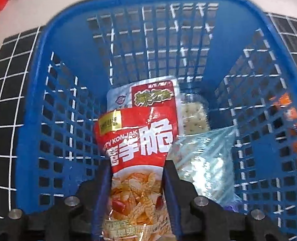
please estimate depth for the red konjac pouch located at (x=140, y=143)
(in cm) Looks like 11.4 cm.
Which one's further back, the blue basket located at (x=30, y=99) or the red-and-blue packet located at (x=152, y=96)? The red-and-blue packet, it's more distant.
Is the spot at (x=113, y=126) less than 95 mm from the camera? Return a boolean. false
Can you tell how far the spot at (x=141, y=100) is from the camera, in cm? Approximately 20.1 cm.
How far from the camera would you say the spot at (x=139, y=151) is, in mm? It's roughly 112 mm from the lens.
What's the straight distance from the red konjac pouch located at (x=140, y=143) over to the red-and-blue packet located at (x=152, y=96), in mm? I'd say 95 mm.
